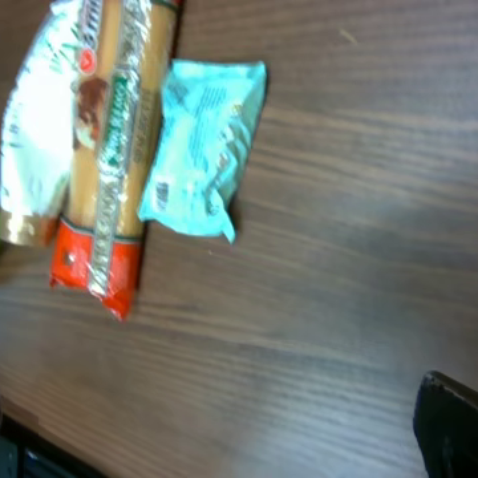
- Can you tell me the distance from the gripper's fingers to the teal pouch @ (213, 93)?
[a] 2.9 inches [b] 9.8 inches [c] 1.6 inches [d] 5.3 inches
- b
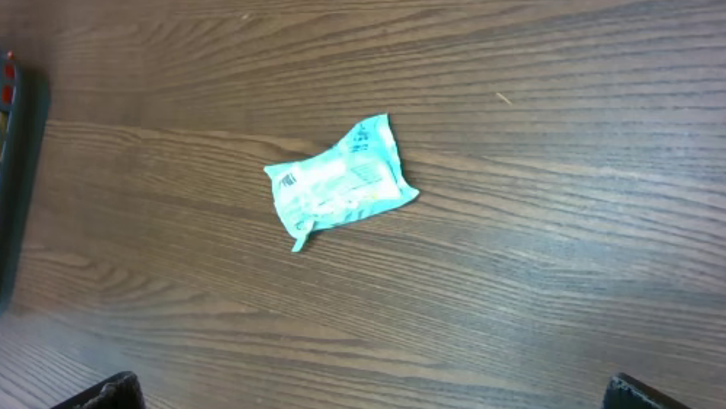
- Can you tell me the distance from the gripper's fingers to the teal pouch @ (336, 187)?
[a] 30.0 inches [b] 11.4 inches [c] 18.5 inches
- b
